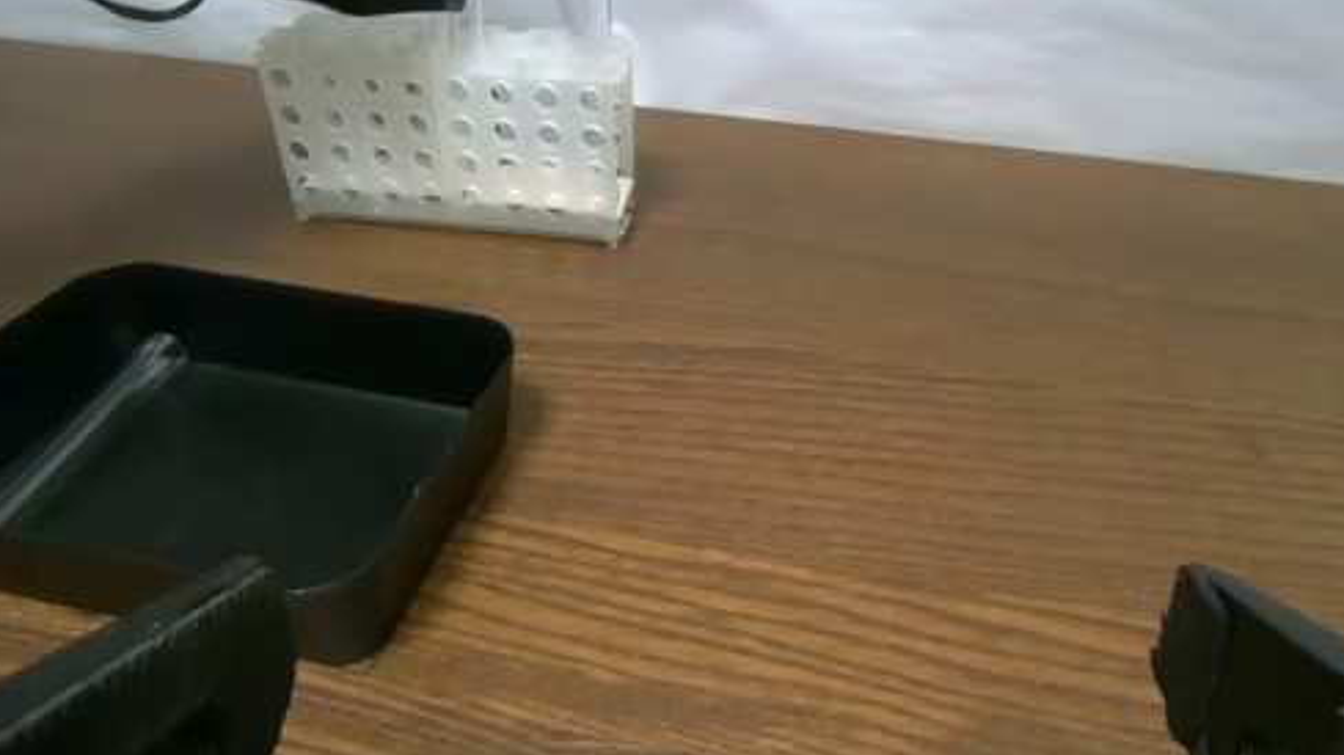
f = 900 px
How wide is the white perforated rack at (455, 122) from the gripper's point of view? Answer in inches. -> 4.0 in
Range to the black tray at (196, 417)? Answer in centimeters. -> 34.9 cm
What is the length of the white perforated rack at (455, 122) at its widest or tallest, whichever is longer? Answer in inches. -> 7.1 in
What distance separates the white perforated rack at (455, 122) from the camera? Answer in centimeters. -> 43.9 cm
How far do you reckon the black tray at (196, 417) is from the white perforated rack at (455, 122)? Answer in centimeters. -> 18.0 cm
